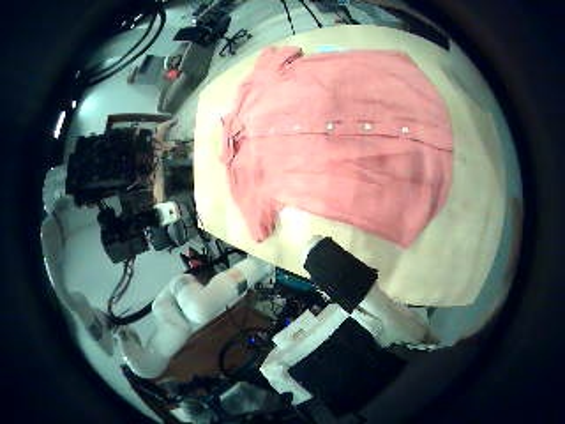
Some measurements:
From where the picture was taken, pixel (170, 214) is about 13.9cm away.
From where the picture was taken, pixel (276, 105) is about 30.0cm away.
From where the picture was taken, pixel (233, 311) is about 129.7cm away.
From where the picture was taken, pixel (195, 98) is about 199.5cm away.
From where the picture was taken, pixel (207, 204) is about 57.4cm away.
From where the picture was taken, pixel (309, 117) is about 26.1cm away.
